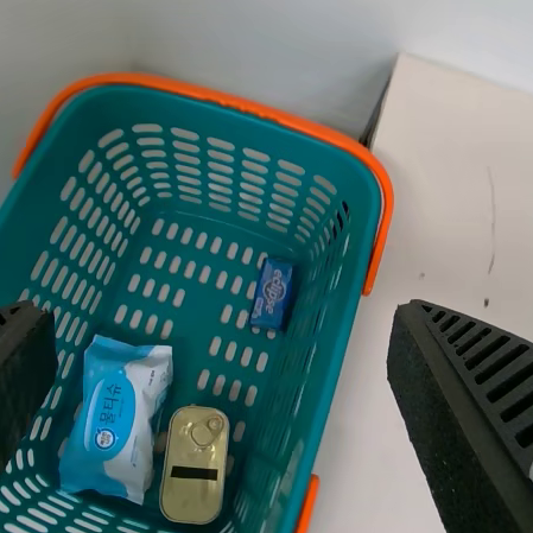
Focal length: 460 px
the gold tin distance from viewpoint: 16.7 inches
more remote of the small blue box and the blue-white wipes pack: the small blue box
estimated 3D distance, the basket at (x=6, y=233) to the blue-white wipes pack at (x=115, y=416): 7.7 inches
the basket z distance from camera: 12.7 inches
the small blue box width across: 1.4 inches
